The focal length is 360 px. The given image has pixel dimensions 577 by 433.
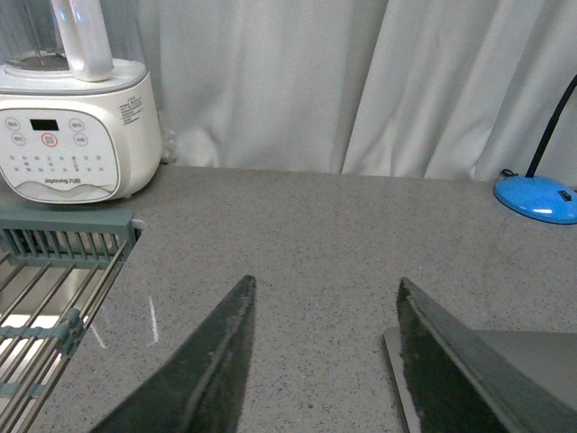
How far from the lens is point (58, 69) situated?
0.471 m

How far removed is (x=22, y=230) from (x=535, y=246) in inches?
29.12

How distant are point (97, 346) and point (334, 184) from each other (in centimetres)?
43.7

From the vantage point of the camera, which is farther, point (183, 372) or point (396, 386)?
point (396, 386)

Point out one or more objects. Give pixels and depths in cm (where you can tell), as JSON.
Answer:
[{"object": "grey dish rack", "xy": [54, 271], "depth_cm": 53.0}, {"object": "laptop", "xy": [532, 362]}]

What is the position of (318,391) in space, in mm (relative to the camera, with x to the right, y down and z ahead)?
(26, 148, 312)

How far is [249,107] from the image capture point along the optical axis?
1.989ft

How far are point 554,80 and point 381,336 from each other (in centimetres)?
53.4

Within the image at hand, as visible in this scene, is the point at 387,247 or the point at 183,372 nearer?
the point at 183,372

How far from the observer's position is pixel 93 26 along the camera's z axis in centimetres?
42.9

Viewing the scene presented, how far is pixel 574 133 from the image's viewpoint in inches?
24.98

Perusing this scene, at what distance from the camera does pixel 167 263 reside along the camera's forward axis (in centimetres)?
43.8

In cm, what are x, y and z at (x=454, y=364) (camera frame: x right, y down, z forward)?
(3.2, 2.8, 6.9)

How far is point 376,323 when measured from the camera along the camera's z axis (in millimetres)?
380

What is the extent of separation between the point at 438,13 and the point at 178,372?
63.2 centimetres

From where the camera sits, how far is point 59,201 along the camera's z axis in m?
0.502

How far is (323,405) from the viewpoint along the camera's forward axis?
0.302 m

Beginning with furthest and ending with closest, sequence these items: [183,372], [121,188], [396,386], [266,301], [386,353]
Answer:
[121,188] → [266,301] → [386,353] → [396,386] → [183,372]
